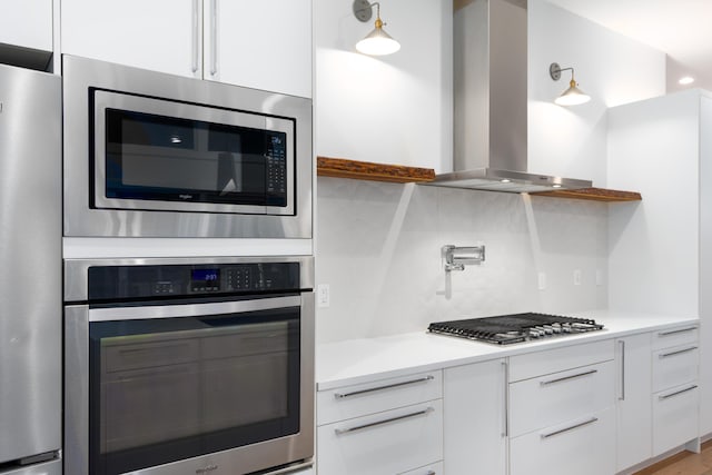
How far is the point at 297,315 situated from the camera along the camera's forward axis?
1637 mm

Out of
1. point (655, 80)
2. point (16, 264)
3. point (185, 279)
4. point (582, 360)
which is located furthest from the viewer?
point (655, 80)

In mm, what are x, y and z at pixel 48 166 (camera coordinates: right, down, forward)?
(-735, -170, 1243)

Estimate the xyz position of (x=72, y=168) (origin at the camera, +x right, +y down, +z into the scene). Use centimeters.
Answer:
(-70, -17, 128)

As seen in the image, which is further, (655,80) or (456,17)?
(655,80)

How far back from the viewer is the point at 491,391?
223 centimetres

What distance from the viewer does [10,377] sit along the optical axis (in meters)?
1.20

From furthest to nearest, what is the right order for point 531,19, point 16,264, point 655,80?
1. point 655,80
2. point 531,19
3. point 16,264

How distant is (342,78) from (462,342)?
1.40m

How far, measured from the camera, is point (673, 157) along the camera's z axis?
3.48m

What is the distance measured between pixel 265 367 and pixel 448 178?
1455 mm

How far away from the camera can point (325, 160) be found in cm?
222

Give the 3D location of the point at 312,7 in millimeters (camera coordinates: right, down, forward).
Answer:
(-144, -755, 1706)

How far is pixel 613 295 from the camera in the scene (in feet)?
12.6

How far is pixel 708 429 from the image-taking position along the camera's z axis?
3.48 meters

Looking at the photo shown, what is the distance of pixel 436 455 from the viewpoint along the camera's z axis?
205 centimetres

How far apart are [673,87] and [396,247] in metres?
3.92

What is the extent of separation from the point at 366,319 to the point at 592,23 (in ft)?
9.09

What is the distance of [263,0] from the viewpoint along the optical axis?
1.60m

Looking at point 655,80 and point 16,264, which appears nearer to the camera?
point 16,264

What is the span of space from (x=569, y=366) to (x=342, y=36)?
77.2 inches

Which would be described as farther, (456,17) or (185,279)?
(456,17)

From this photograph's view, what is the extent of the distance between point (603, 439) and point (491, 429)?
0.93 m
